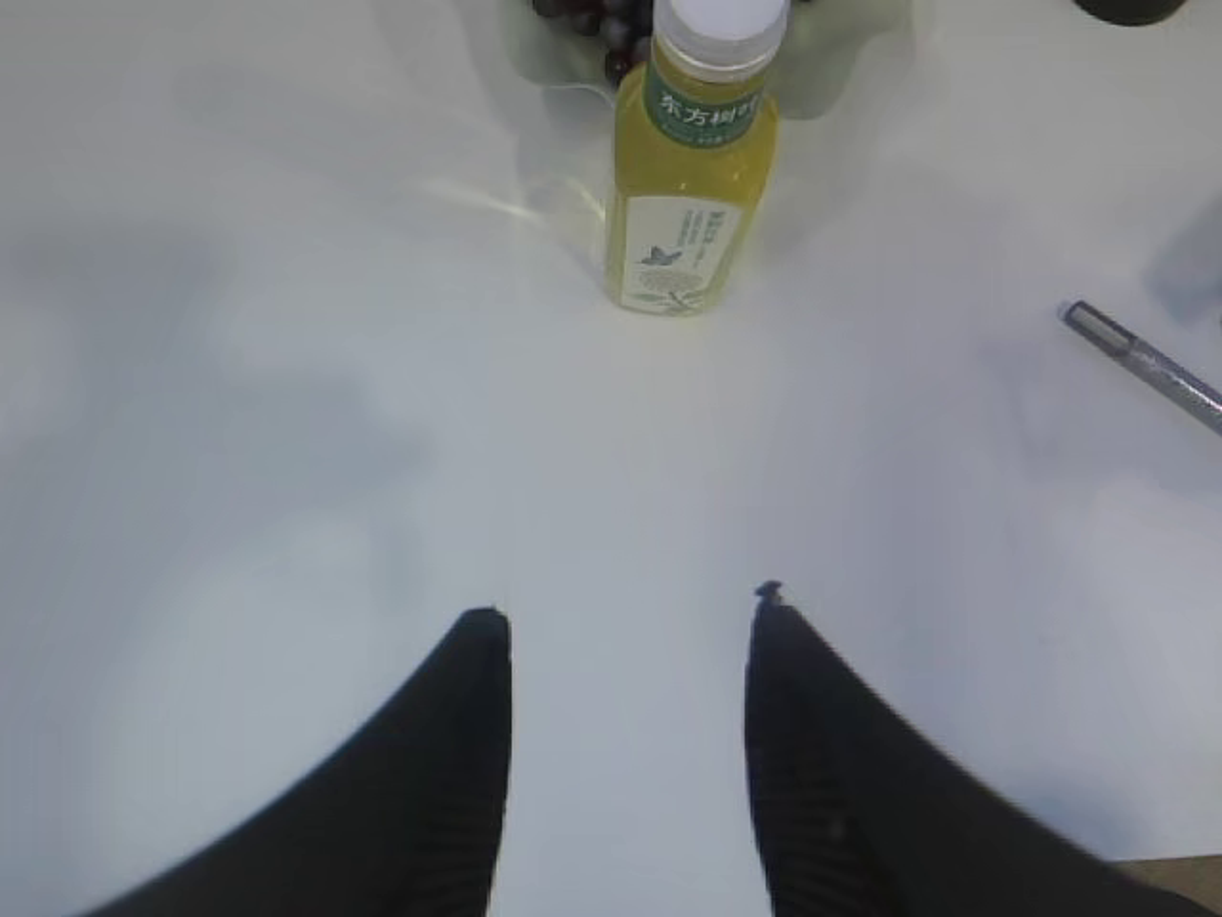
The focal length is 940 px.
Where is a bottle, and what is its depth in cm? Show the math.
Pixel: (697, 119)
Endpoints: (616, 148), (772, 161)
Size in the image = sqrt((772 - 616)^2 + (161 - 148)^2) = 157 px
True size: about 5.8 cm
Distance from the camera = focal length * true size / size in the image = 940 * 5.8 / 157 = 34.7 cm
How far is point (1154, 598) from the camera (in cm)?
44.9
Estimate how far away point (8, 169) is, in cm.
47.6
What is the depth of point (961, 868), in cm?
6.6
